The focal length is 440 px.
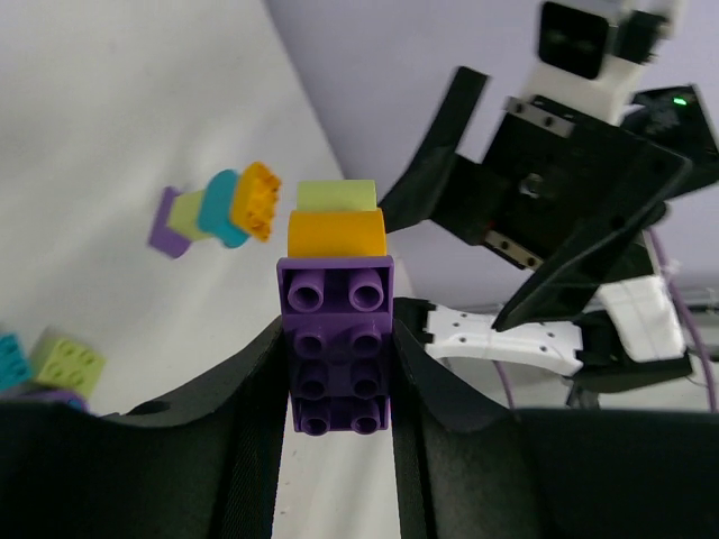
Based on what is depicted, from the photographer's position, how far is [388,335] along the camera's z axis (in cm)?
13.1

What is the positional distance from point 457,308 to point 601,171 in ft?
2.523

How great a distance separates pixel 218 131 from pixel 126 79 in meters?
0.114

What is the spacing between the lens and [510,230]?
27.8cm

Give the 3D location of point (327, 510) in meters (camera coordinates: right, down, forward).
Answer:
(-0.042, 0.330, 0.606)

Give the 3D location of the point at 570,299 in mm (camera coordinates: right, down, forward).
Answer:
(118, 15, 244)

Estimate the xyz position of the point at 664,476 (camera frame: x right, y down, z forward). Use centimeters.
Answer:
(2.2, 1.5, 3.1)

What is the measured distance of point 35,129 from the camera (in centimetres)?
32.1

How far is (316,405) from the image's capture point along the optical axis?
142 millimetres

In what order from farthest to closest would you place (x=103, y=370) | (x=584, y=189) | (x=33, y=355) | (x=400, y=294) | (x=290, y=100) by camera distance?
(x=400, y=294), (x=290, y=100), (x=103, y=370), (x=33, y=355), (x=584, y=189)

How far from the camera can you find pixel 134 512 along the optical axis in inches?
1.95

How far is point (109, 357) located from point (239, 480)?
0.326 meters

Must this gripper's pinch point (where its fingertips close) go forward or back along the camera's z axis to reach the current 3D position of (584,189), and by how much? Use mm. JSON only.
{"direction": "forward", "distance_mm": 95}

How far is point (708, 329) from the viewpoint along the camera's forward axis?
0.778 metres

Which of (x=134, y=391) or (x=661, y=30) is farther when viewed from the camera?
(x=134, y=391)

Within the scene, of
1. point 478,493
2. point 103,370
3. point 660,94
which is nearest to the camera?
point 478,493

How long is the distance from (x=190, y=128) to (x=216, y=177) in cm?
10.6

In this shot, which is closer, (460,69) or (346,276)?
(346,276)

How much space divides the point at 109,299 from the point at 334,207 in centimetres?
28.9

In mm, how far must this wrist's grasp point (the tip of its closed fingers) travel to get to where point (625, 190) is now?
163

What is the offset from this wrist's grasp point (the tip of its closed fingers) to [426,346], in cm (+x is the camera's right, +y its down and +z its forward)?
(9.3, 7.7, 41.4)

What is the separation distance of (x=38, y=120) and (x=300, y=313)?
323 millimetres

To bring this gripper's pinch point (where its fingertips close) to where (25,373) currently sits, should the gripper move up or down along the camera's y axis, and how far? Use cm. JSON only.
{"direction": "down", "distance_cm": 4.8}

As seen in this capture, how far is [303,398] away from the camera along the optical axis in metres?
0.135

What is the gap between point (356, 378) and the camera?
131 mm

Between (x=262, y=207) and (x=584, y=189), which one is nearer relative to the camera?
(x=584, y=189)

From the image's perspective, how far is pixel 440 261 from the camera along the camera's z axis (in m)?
0.909
